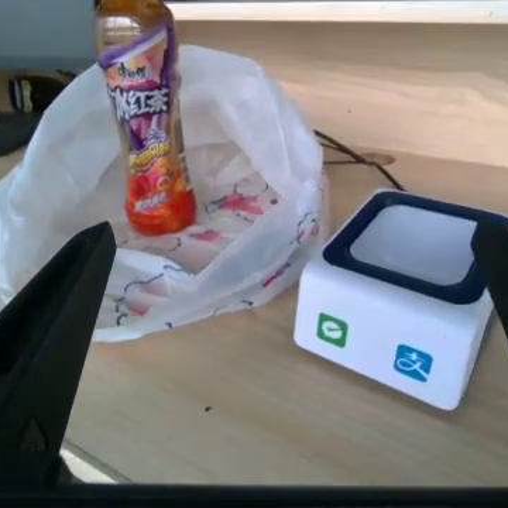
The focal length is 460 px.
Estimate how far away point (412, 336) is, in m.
0.238
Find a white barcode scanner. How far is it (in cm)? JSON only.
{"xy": [407, 318], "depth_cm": 23.7}
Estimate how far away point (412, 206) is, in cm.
30.4
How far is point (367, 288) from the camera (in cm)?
24.7
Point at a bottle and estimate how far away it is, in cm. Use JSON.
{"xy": [143, 120], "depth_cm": 36.5}
